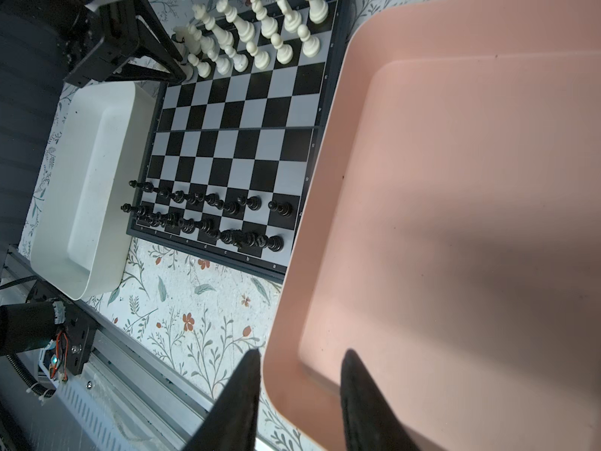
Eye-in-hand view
Of the pink tray @ (499, 195) and point (419, 94), which is a longer way from the camera?
Point (419, 94)
how much further back is point (326, 300) compared to point (240, 412)
14.0 centimetres
How far from the camera would you say point (470, 157) is?
17.1 centimetres
Say how far point (311, 288) is from the pink tray @ (499, 195).
14.3 centimetres
Can you tell how far point (283, 412) is from the camera?
17.2 centimetres
What distance is point (311, 288) from the camera at?
20.7 centimetres
Taking 10 centimetres as the threshold, is point (462, 229) beyond it from the camera?
Yes
how far point (470, 157) from point (240, 412)
19.0 centimetres
